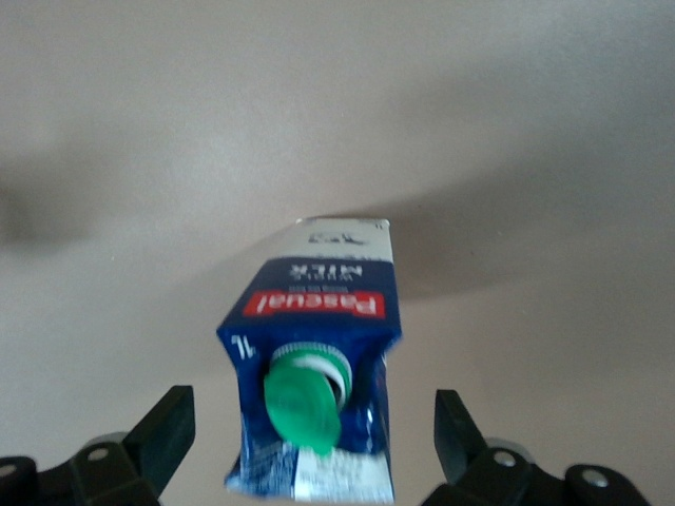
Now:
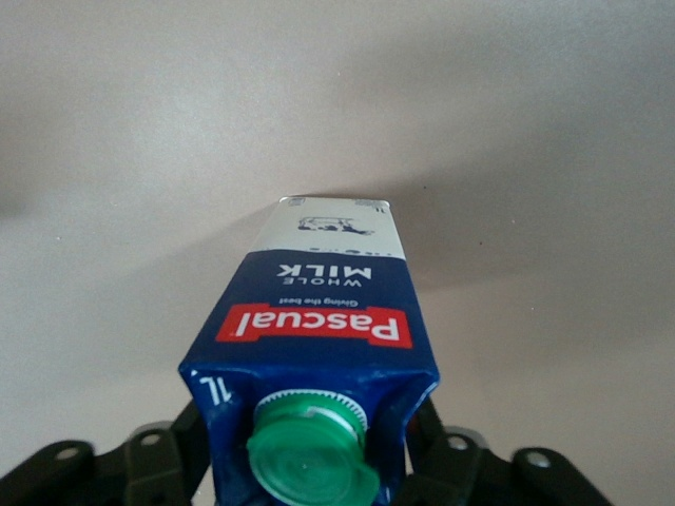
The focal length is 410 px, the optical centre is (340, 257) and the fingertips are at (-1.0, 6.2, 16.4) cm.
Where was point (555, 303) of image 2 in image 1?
[546, 307]
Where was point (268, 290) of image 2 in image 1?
[281, 282]
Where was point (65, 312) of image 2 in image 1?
[117, 322]
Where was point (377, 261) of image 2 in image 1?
[368, 263]
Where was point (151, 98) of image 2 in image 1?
[190, 141]
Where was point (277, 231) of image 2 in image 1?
[291, 244]
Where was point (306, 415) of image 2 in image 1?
[306, 359]
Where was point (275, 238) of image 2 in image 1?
[289, 249]
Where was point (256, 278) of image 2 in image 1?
[273, 274]
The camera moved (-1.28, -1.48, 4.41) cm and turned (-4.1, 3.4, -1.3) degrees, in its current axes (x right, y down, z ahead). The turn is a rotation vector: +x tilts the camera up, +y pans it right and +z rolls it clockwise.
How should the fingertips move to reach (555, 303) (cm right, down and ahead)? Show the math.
In image 1: (546, 307)
Lens distortion: small
Corrected for the turn = (546, 307) rotated by (4.1, -3.4, 1.3) degrees = (514, 281)
Shift in x = 514 − 555 = -41 px
Pixels from centre = 514 − 340 = 174 px
Depth = (focal length × move right − pixels from centre × move ahead) / shift = (410 × (-1.28) − 174 × 4.41) / (-41) = (-524.8 − 767.34) / (-41) = -1292.14 / (-41) = 31.5 cm
Right of the camera = (x − centre x) × depth / focal length = (555 − 340) × 31.5 / 410 = 16.5 cm
Down from the camera = (y − centre y) × depth / focal length = (303 − 257) × 31.5 / 410 = 3.5 cm
Offset = (right, down, depth) − fingertips = (16.5, 3.5, 31.5) − (-1.0, 6.2, 16.4) = (17.5, -2.7, 15.1) cm
Between the fingers? no
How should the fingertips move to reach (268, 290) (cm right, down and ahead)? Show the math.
In image 1: (281, 282)
Lens distortion: small
Corrected for the turn = (281, 282) rotated by (4.1, -3.4, 1.3) degrees = (256, 251)
Shift in y = 251 − 290 = -39 px
Pixels from centre = 251 − 257 = -6 px
Depth = (focal length × move down − pixels from centre × move ahead) / shift = (410 × (-1.48) − (-6) × 4.41) / (-39) = (-606.8 − (-26.46)) / (-39) = -580.34 / (-39) = 14.9 cm
Right of the camera = (x − centre x) × depth / focal length = (268 − 340) × 14.9 / 410 = -2.6 cm
Down from the camera = (y − centre y) × depth / focal length = (290 − 257) × 14.9 / 410 = 1.2 cm
Offset = (right, down, depth) − fingertips = (-2.6, 1.2, 14.9) − (-1.0, 6.2, 16.4) = (-1.6, -5.0, -1.5) cm
Between the fingers? no
